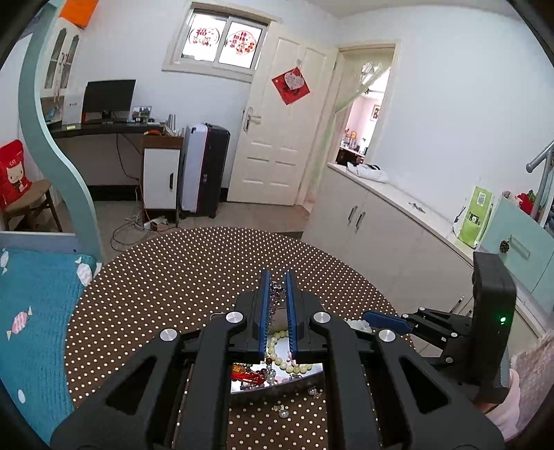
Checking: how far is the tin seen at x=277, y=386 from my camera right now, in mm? 156
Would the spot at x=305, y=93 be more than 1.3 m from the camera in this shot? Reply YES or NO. YES
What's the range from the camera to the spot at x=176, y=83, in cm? 148.7
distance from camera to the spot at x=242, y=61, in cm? 171.9
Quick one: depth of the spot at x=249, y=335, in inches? 2.7
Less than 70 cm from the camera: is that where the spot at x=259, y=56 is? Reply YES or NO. NO
